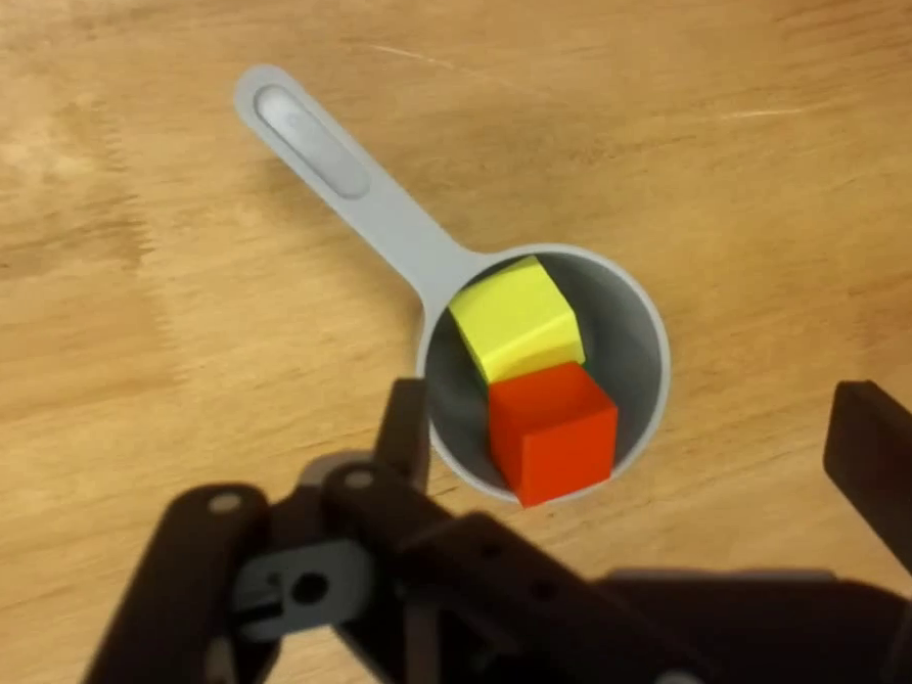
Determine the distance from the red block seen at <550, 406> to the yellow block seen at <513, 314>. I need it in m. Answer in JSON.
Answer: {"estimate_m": 0.032}
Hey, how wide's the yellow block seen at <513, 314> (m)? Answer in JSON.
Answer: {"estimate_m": 0.035}
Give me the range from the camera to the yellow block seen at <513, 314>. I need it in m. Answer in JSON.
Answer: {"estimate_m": 0.241}
